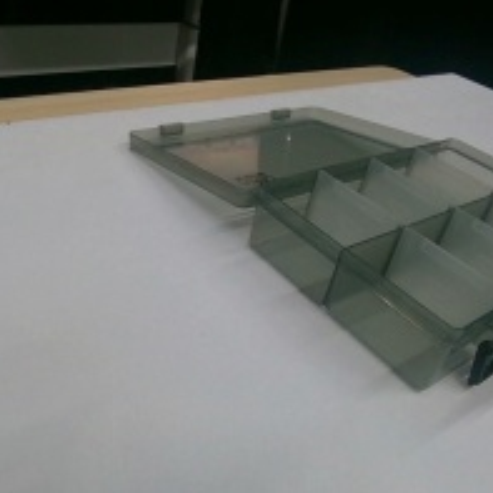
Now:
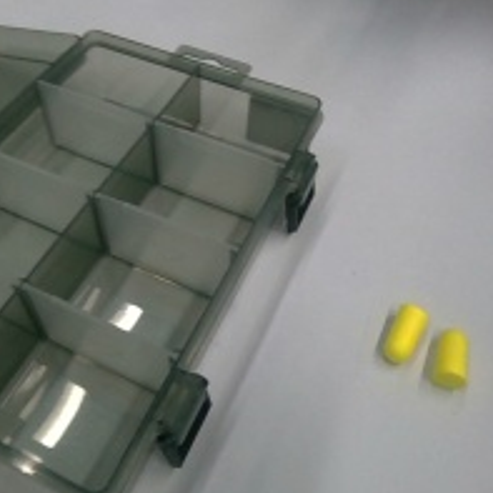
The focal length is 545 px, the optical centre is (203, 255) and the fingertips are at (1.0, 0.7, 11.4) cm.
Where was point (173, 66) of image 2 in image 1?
out of view
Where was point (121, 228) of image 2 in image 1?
[461, 233]
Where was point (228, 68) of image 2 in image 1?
out of view
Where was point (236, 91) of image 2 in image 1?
out of view
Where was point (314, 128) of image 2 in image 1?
out of view
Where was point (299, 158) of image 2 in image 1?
out of view
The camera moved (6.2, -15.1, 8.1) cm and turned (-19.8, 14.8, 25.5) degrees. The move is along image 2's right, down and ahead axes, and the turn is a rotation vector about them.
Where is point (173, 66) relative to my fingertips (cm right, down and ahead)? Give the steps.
Same point in image 1: out of view, so can't triangulate
Estimated depth ≈ 27.5 cm
Right of the camera = (x - centre x) * depth / focal length = (173 - 203) * 27.5 / 545 = -1.5 cm
Down from the camera = (y - centre y) * depth / focal length = (66 - 255) * 27.5 / 545 = -9.5 cm
Offset = (right, down, depth) - fingertips = (-1.5, -9.5, 27.5) - (1.0, 0.7, 11.4) = (-2.5, -10.2, 16.1) cm
Between the fingers? no
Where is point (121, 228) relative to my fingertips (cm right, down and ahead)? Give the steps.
Same point in image 1: (461, 233)
Lens distortion: small
With the camera's turn undone = (461, 233) rotated by (19.8, -14.8, -25.5) degrees = (248, -36)
Shift in y = -36 - 228 = -264 px
Pixels from centre = -36 - 255 = -291 px
Depth = (focal length * move down - pixels from centre * move ahead) / shift = (545 * (-15.1) - (-291) * 8.1) / (-264) = (-8229.5 - (-2357.1)) / (-264) = -5872.4 / (-264) = 22.2 cm
Right of the camera = (x - centre x) * depth / focal length = (121 - 203) * 22.2 / 545 = -3.3 cm
Down from the camera = (y - centre y) * depth / focal length = (228 - 255) * 22.2 / 545 = -1.1 cm
Offset = (right, down, depth) - fingertips = (-3.3, -1.1, 22.2) - (1.0, 0.7, 11.4) = (-4.3, -1.8, 10.8) cm
Between the fingers? no
